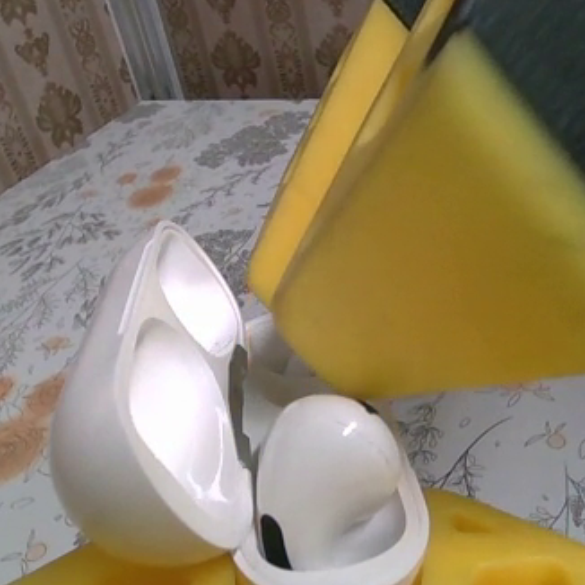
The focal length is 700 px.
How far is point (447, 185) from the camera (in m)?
0.062
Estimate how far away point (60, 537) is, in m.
0.317
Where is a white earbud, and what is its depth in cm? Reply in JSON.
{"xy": [331, 467], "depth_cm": 6.9}
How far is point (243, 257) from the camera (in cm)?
49.4
